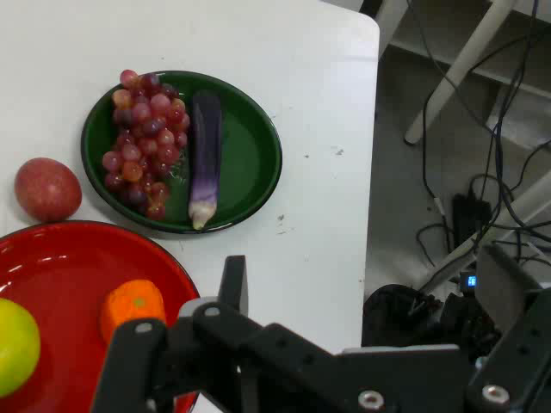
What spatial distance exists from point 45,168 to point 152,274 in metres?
0.145

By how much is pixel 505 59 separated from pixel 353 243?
3.702 feet

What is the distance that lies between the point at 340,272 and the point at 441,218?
0.876 meters

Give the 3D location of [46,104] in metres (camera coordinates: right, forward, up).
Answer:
(-0.265, 0.609, 0.118)

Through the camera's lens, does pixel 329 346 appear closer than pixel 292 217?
Yes

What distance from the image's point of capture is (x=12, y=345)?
16.41 inches

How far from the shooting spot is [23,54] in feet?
2.088

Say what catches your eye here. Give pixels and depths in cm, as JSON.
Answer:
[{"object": "red plate", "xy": [61, 274], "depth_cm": 50.3}, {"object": "orange", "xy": [131, 303], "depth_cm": 47.1}, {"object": "apple", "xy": [15, 344], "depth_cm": 41.8}]

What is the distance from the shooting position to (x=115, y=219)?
55.5cm

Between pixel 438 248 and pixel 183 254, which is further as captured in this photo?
pixel 438 248

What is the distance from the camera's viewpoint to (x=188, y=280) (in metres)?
0.500

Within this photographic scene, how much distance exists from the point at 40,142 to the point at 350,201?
363mm

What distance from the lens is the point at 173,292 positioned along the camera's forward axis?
0.504m

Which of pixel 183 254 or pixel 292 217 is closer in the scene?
pixel 183 254

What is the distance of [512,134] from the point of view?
164.5cm

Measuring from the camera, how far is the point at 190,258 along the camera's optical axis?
0.551m

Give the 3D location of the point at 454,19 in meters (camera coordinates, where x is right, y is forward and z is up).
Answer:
(0.508, 1.501, 0.534)

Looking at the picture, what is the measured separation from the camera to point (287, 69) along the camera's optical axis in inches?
28.91
